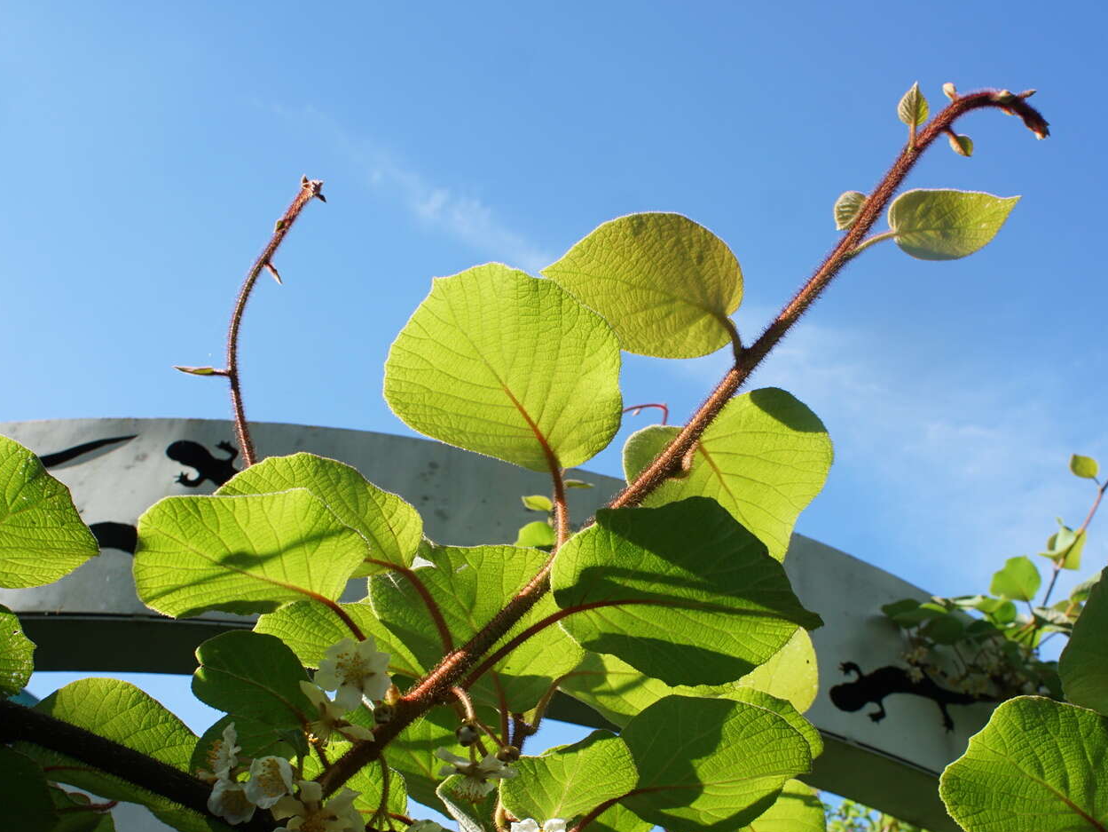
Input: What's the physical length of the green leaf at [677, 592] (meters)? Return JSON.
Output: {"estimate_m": 0.124}
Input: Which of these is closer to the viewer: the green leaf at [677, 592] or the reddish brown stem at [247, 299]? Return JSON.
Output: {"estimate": "green leaf"}
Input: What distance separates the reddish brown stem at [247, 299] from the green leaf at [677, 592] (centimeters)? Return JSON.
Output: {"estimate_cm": 34.4}
